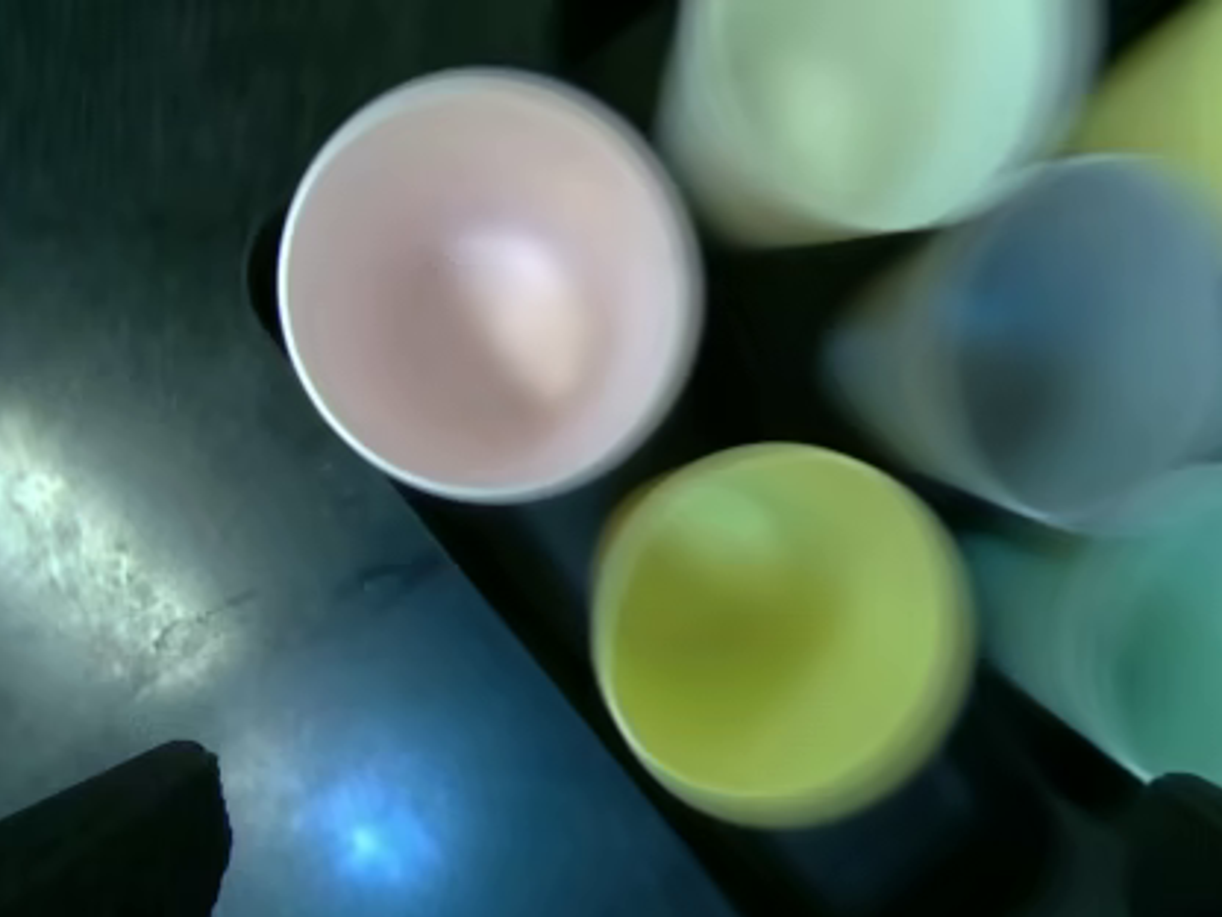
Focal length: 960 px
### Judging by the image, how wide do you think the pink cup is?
Roughly 76 mm.

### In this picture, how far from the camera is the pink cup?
Roughly 204 mm.

